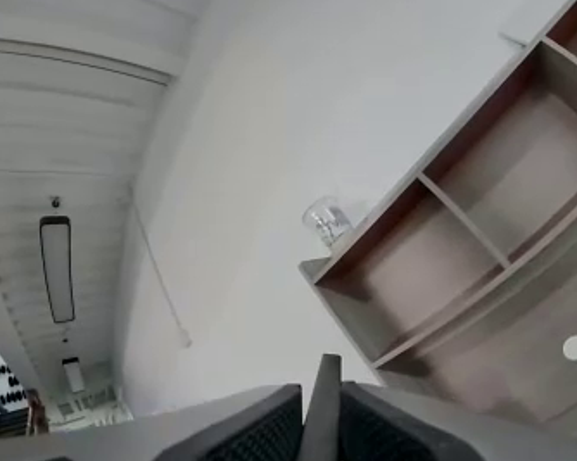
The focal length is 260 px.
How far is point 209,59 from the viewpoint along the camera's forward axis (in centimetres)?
114.6

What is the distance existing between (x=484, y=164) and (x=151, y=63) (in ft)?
5.053

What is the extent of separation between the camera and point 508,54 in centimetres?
37.2

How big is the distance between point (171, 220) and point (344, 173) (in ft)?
3.477

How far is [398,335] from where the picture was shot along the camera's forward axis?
0.529 metres

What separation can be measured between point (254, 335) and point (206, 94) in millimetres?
1070

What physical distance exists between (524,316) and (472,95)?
450mm

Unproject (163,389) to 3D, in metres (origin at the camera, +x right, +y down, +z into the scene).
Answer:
(-0.977, 1.168, 1.689)

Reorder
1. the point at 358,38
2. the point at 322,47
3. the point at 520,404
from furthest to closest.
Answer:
1. the point at 322,47
2. the point at 358,38
3. the point at 520,404

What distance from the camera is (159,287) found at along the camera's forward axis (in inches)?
60.43

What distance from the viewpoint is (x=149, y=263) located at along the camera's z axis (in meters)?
1.656

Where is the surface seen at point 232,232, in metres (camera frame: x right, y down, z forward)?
(-0.209, 0.005, 0.973)

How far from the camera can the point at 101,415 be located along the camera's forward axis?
3388 millimetres

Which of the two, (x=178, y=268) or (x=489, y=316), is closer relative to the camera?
(x=489, y=316)

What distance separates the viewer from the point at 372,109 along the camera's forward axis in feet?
1.939

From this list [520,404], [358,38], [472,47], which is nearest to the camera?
[520,404]

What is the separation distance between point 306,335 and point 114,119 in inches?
68.63

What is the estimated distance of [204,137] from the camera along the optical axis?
113.3 cm

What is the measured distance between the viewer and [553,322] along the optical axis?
0.318 meters

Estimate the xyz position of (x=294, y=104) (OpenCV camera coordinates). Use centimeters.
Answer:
(1.3, -38.3, 76.6)

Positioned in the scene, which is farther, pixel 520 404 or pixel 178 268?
pixel 178 268

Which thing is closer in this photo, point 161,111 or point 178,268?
point 178,268

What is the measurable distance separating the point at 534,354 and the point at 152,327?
6.670 ft
